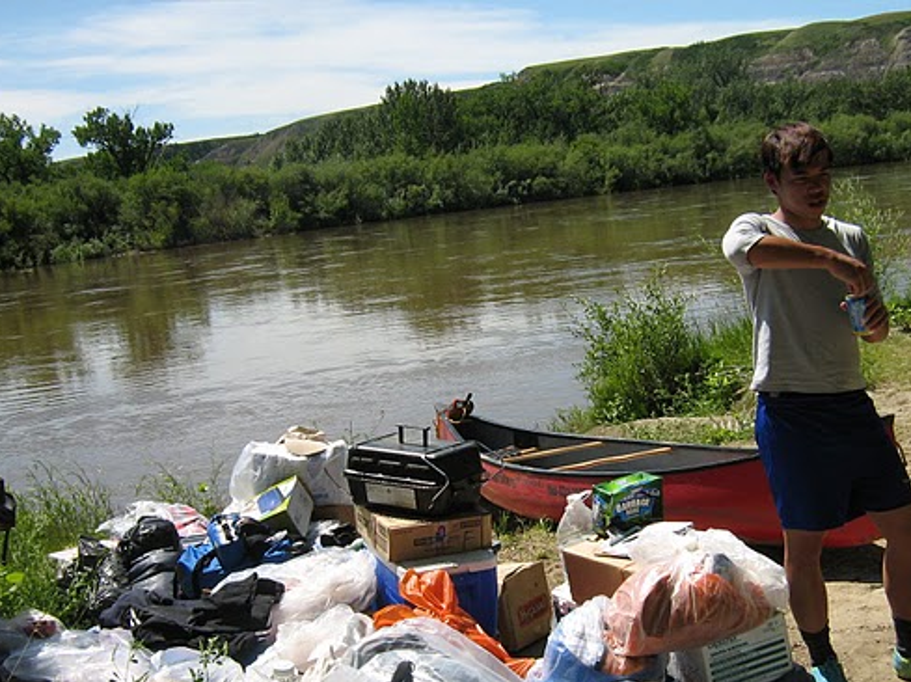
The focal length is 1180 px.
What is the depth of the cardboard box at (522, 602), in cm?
513.7
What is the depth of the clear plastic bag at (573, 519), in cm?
507.8
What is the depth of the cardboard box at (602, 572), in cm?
450.0
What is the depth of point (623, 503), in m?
4.773
